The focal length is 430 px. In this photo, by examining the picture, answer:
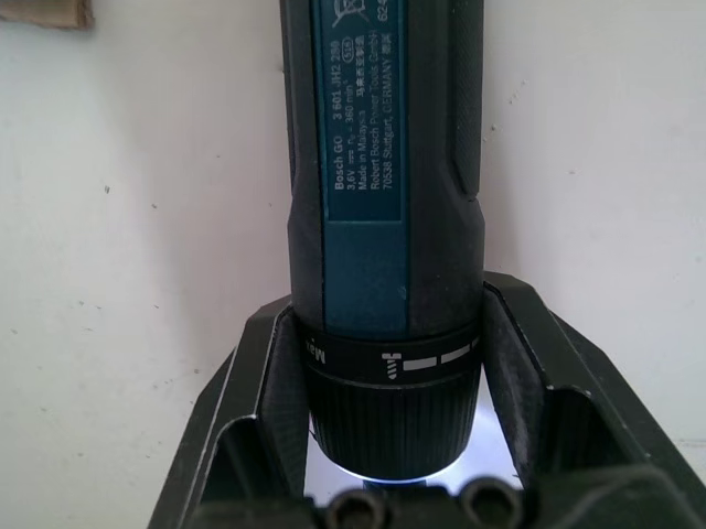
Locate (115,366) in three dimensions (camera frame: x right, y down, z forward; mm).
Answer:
(-79, 34, 140)

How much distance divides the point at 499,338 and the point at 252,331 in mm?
44

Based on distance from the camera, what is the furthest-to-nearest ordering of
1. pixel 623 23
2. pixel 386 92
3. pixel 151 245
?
pixel 151 245
pixel 623 23
pixel 386 92

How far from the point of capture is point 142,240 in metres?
0.126

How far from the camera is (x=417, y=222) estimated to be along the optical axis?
0.070 meters

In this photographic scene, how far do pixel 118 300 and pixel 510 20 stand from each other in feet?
0.434

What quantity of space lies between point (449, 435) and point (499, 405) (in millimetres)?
13

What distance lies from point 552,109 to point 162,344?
0.412 feet

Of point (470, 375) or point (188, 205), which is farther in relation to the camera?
point (188, 205)

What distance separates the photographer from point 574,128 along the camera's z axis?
9.6cm

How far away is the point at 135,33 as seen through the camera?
108 millimetres

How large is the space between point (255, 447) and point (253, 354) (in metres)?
0.015

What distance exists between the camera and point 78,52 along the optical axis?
0.113m

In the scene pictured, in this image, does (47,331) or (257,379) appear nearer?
(257,379)

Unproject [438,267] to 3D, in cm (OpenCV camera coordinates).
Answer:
(1.4, 0.1, 7.2)

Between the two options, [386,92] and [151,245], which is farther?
[151,245]

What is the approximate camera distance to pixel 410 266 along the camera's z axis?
7.1cm

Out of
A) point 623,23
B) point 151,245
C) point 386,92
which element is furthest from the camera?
point 151,245

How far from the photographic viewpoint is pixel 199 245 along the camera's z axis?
121 mm

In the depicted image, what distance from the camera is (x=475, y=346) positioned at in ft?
0.272

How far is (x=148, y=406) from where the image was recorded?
14.0 centimetres

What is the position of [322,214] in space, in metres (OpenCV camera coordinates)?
(-0.006, -0.008, 0.073)

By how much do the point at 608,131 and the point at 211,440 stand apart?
0.100 meters
